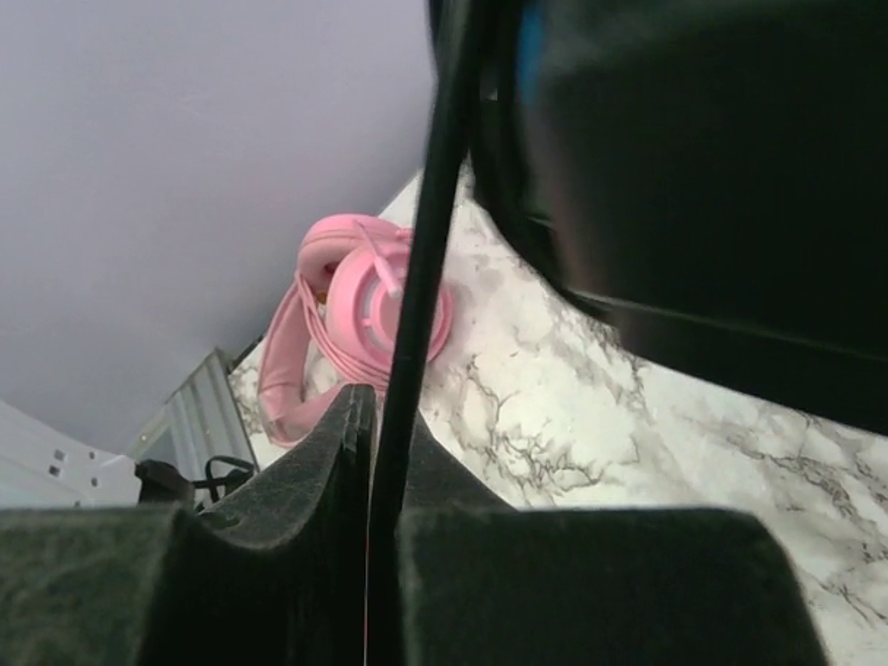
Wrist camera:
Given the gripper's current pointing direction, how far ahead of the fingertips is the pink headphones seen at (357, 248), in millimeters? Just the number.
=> 281
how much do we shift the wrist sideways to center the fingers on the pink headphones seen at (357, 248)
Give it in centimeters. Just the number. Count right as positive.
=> -2.8
